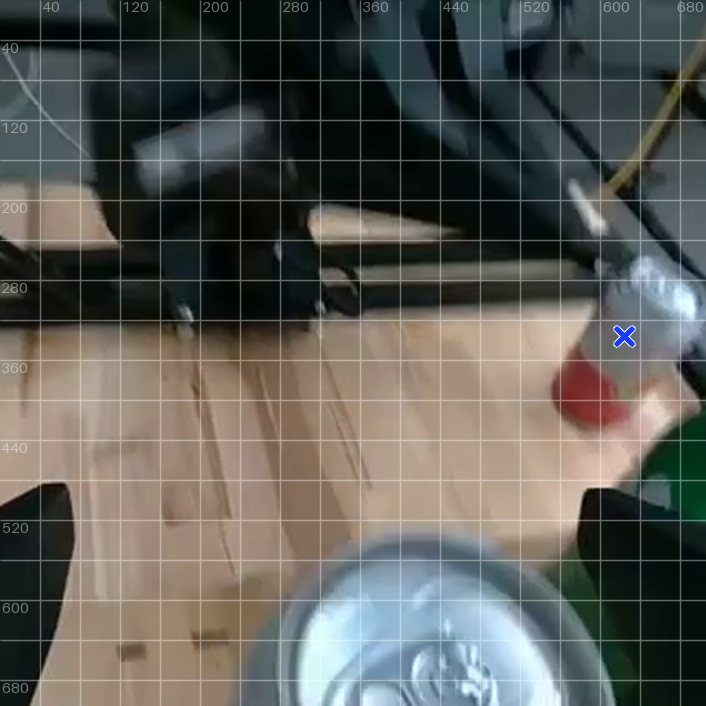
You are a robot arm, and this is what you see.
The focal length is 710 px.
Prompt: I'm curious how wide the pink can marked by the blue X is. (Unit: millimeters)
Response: 59

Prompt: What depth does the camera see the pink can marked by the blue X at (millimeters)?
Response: 484

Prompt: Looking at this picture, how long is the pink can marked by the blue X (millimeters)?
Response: 132

